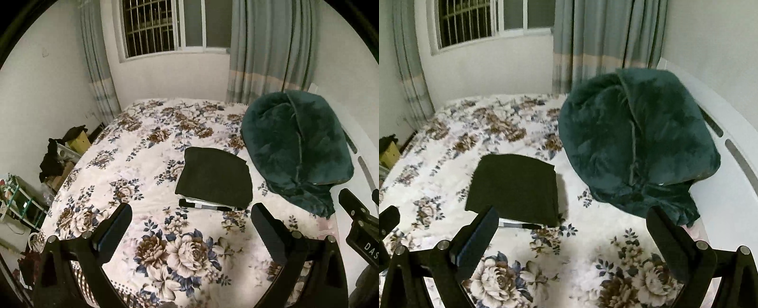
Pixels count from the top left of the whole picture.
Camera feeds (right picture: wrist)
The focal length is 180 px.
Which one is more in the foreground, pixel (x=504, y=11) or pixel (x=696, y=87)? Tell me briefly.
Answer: pixel (x=696, y=87)
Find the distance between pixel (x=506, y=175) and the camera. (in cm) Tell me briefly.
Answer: 56.8 cm.
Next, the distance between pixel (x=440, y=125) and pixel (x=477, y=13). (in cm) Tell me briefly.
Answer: Estimated: 114.4 cm.
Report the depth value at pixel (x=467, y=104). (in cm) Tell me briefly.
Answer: Roughly 128.9 cm.
